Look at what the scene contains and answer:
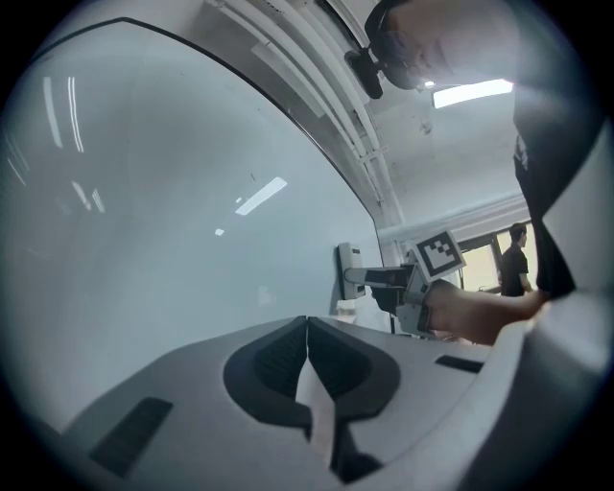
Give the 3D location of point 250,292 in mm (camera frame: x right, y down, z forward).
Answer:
(-51, 43, 123)

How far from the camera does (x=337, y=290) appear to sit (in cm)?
25.2

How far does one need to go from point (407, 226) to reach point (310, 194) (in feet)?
6.396

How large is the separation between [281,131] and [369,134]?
156.2cm

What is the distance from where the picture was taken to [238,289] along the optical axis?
115mm

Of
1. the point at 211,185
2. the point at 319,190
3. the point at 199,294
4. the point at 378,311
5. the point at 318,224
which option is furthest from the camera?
the point at 378,311

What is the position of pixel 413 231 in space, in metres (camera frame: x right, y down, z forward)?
(1.442, -0.187, 1.720)

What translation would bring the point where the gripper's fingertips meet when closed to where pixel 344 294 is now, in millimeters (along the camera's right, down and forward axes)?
(64, 42, 156)

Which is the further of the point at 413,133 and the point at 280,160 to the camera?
the point at 413,133

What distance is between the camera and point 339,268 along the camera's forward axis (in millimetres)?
278

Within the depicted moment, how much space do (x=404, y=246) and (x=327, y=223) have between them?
227.1 cm

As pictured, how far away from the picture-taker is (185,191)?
0.311ft

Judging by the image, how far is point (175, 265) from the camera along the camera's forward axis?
3.15 inches

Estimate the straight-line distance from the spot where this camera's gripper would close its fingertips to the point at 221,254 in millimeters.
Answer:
92

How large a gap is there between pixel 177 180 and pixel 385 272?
0.282 metres

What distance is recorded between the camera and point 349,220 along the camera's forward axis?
41.7cm

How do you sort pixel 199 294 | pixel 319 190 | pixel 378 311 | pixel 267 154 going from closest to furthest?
1. pixel 199 294
2. pixel 267 154
3. pixel 319 190
4. pixel 378 311

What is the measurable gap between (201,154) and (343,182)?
1.544 ft

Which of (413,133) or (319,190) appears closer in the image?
(319,190)

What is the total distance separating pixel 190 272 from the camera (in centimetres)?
8.8

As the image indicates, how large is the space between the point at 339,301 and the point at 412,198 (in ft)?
8.480

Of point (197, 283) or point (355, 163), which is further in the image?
point (355, 163)

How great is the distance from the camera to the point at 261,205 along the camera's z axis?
0.160m

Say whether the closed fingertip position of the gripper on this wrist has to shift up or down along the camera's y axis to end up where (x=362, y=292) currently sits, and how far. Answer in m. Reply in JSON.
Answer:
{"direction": "down", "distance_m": 0.048}

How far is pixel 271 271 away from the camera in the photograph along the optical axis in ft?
0.485

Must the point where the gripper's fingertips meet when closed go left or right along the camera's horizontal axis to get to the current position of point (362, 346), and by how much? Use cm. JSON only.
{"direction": "right", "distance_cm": 1.8}

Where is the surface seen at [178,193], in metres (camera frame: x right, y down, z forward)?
(-0.103, -0.042, 0.090)
